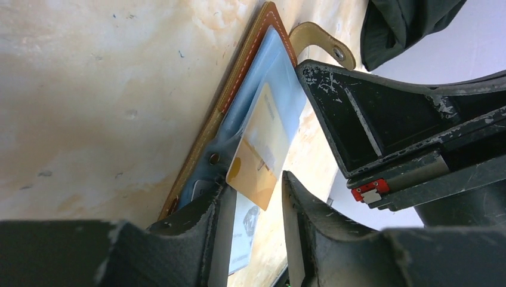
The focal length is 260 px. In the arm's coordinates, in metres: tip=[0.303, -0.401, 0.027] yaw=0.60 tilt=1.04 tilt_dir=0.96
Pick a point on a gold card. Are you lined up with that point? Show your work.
Gold card: pixel (253, 173)
Where the gripper would land, going straight down: (252, 175)
Offset right in the image: about 0.002 m
Offset up in the image: about 0.000 m
Image right, in the arm's axes = (cos(yaw), sin(yaw)) = (cos(0.60), sin(0.60)) = (0.825, 0.565)
Image up, in the arm's axes = (-sin(yaw), cos(yaw)) = (-0.565, 0.825)
Move = offset right * image right + offset up * image up = 0.002 * (0.825, 0.565) + 0.000 * (-0.565, 0.825) = (0.002, 0.001) m
Goal = tip + move = (0.303, -0.401) + (0.002, 0.001) = (0.305, -0.400) m
Distance to move = sqrt(0.002^2 + 0.001^2) = 0.002 m
Lined up (within 0.02 m)? 0.002 < 0.02, so yes
